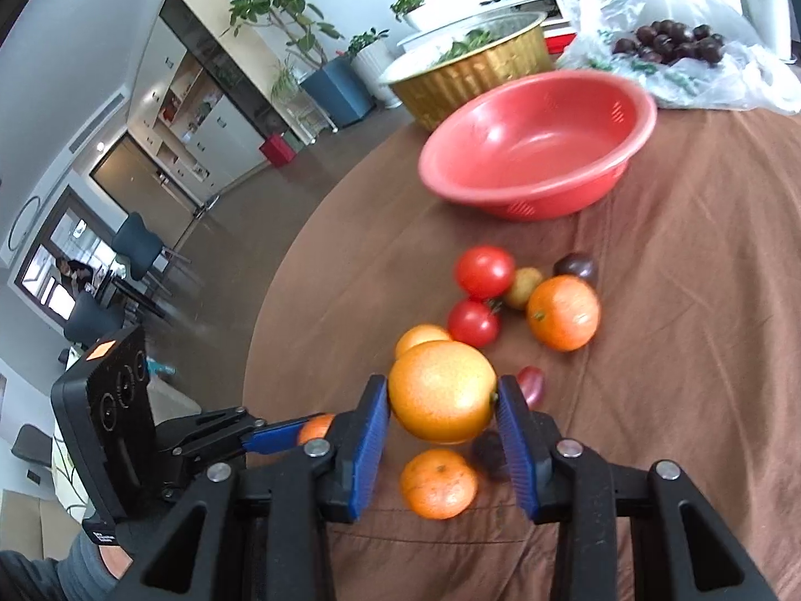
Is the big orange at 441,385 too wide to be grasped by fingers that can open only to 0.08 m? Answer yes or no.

no

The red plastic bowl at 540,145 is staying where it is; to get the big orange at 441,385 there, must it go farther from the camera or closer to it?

farther

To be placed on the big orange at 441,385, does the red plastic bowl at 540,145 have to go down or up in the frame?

down

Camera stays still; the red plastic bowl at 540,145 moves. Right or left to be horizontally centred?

left

